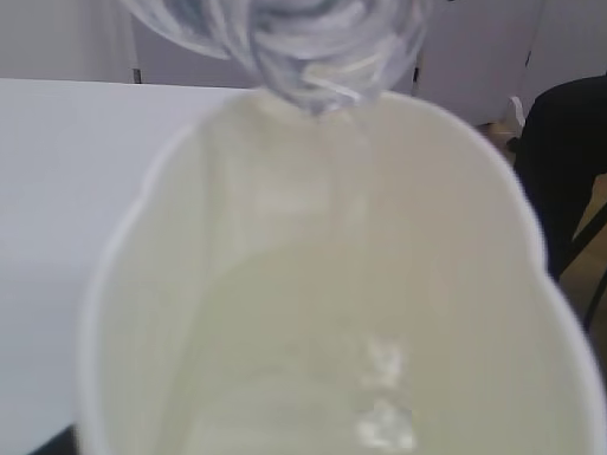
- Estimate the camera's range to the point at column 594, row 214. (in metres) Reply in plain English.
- 1.512 m.
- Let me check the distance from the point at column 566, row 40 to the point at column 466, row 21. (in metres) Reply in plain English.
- I get 0.368 m.
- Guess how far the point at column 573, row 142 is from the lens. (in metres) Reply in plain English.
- Close to 1.007 m.
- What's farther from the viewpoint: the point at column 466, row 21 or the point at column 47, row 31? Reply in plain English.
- Farther: the point at column 466, row 21
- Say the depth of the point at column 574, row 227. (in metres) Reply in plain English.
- Approximately 1.174 m.
